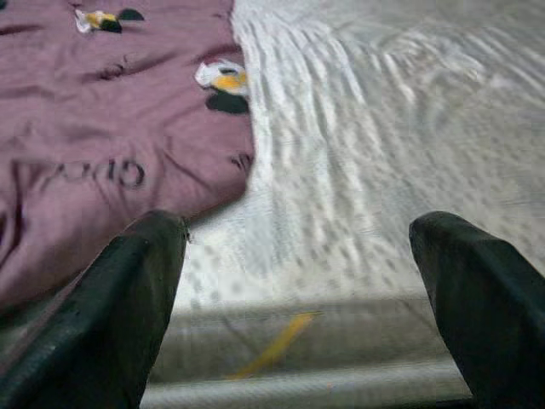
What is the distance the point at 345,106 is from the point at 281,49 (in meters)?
0.204

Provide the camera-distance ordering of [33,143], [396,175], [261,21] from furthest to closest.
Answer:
1. [261,21]
2. [396,175]
3. [33,143]

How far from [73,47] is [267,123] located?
0.367 metres

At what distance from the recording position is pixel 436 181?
38.0 cm

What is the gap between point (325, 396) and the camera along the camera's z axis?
1.002 ft

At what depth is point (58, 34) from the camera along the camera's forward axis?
1.986 feet

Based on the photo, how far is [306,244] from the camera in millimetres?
321

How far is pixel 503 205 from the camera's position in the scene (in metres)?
0.354

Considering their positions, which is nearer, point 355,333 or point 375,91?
point 355,333

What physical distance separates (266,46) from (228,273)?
1.543 ft

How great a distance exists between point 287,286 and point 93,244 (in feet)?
0.524

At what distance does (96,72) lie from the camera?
484 millimetres

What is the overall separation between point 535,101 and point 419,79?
0.161 meters

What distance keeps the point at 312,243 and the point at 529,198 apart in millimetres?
240

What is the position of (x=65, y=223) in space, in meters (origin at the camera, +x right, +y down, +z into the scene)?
(-0.155, 0.017, 0.260)

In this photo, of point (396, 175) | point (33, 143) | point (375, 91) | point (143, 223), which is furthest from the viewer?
point (375, 91)

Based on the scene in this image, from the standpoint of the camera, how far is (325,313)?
27.8 centimetres

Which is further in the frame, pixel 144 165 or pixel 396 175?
pixel 396 175

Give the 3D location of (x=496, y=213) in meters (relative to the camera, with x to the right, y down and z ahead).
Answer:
(0.227, 0.012, 0.347)

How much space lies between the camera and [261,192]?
1.203ft

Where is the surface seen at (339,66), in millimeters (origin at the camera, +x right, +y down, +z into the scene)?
(113, -221, 568)

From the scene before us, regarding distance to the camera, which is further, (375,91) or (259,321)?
(375,91)

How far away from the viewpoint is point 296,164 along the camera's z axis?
0.400 m
